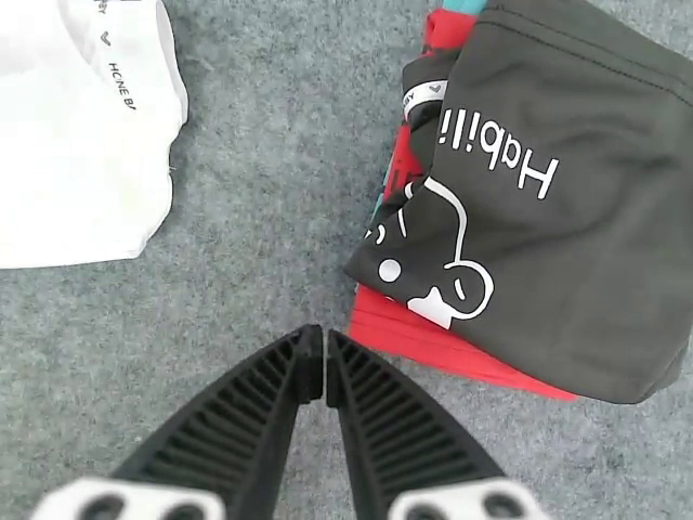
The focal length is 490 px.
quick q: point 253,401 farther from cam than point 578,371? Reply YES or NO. NO
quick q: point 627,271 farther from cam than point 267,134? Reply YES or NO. NO
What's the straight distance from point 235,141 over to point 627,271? 20.1 cm
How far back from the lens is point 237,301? Looks like 25.6 cm.
